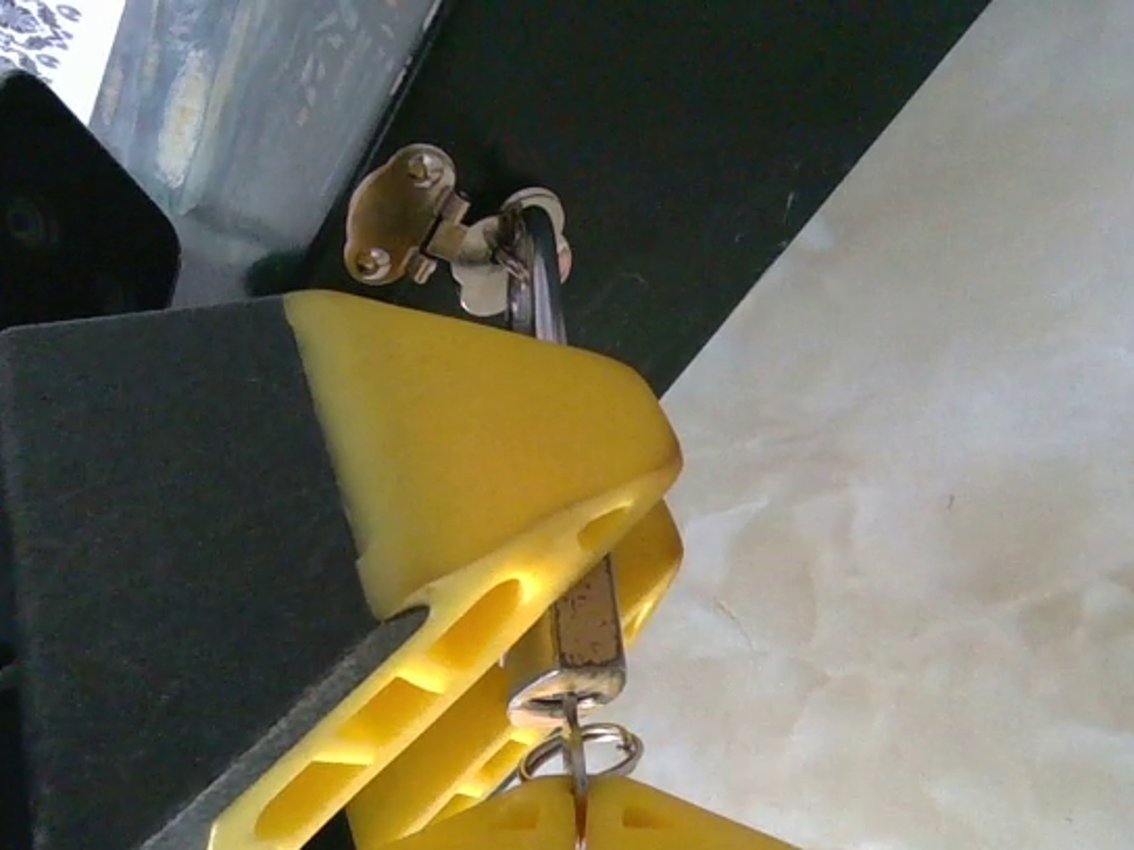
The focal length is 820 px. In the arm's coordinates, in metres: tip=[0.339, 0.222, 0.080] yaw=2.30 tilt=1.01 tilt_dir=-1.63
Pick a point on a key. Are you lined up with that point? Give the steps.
Key: pixel (590, 619)
Spot straight below the gripper: (581, 809)
Error right in the picture ≈ 0.008 m
Error up in the picture ≈ 0.021 m
Picture right, in the arm's axes = (cos(yaw), sin(yaw)) = (cos(2.30), sin(2.30)) = (-0.666, 0.746)
Picture up, in the arm's axes = (-sin(yaw), cos(yaw)) = (-0.746, -0.666)
Move = error right * picture right + error up * picture up = 0.008 * (-0.666, 0.746) + 0.021 * (-0.746, -0.666) = (-0.021, -0.008) m
Goal = tip + move = (0.339, 0.222) + (-0.021, -0.008) = (0.318, 0.214) m
Distance to move = sqrt((-0.021)^2 + (-0.008)^2) = 0.022 m
Lined up (within 0.02 m)? 0.022 >= 0.02, so no
